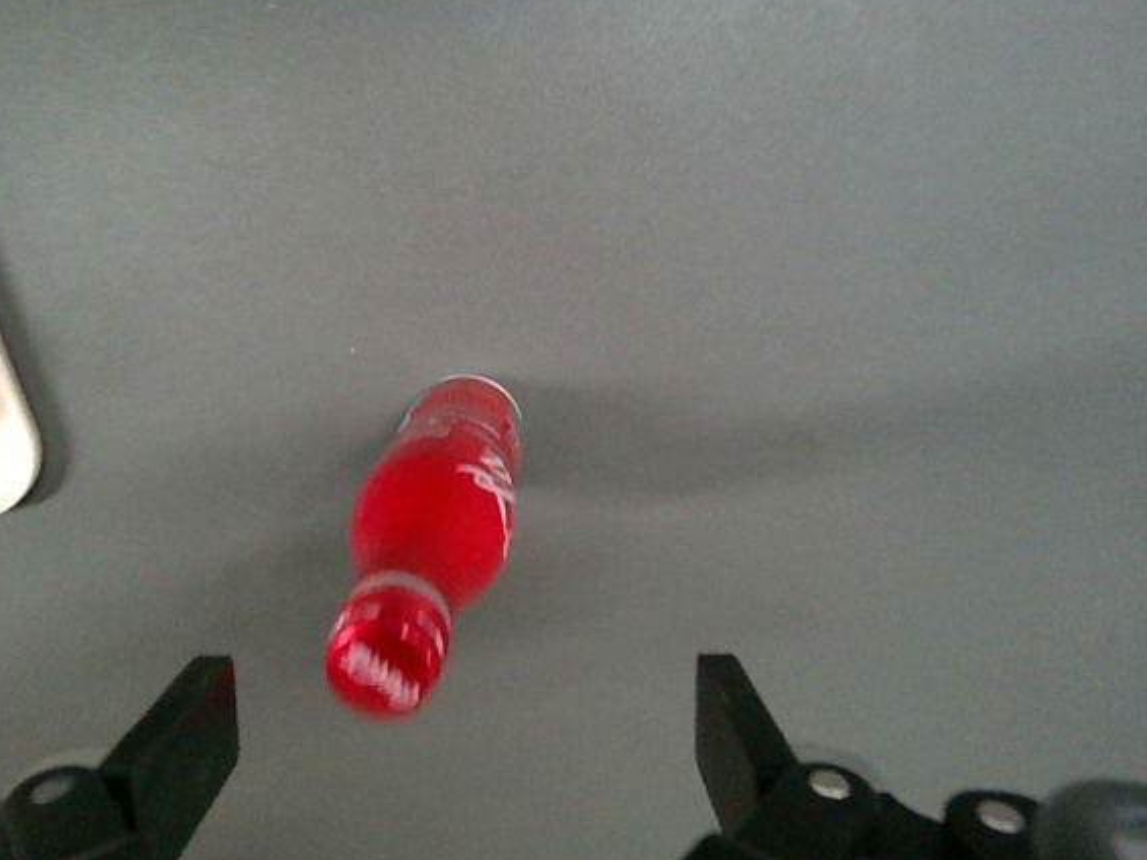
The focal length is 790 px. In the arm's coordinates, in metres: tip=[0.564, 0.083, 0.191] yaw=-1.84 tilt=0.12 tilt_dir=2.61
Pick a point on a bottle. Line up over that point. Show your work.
Bottle: at (431, 520)
Spot straight below the gripper: (477, 546)
Offset right in the picture: about -0.012 m
Offset up in the picture: about 0.007 m
Picture right, in the arm's axes = (cos(yaw), sin(yaw)) = (cos(-1.84), sin(-1.84)) = (-0.266, -0.964)
Picture up, in the arm's axes = (-sin(yaw), cos(yaw)) = (0.964, -0.266)
Move = offset right * picture right + offset up * picture up = -0.012 * (-0.266, -0.964) + 0.007 * (0.964, -0.266) = (0.010, 0.010) m
Target = tip + move = (0.564, 0.083) + (0.010, 0.010) = (0.574, 0.093) m
Distance to move = sqrt(0.010^2 + 0.010^2) = 0.014 m
Lined up already (within 0.02 m)? 0.014 < 0.02, so yes
